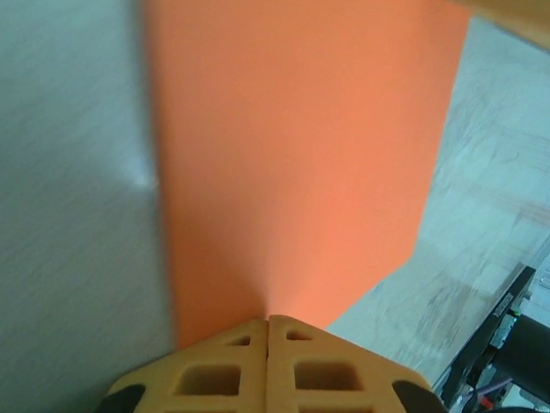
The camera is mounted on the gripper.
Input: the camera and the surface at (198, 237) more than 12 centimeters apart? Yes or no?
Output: no
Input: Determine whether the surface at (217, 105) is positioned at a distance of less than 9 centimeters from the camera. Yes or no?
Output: yes
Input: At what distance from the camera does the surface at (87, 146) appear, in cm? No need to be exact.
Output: The camera is 5 centimeters from the surface at (87, 146).
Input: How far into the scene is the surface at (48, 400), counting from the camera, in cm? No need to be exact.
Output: Somewhere near 6 centimeters.
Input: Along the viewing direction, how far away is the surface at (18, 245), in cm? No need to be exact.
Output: 5 centimeters.
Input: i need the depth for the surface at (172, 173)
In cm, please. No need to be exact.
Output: Maybe 6 centimeters.
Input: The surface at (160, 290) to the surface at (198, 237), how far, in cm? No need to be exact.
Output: My estimate is 1 centimeter.
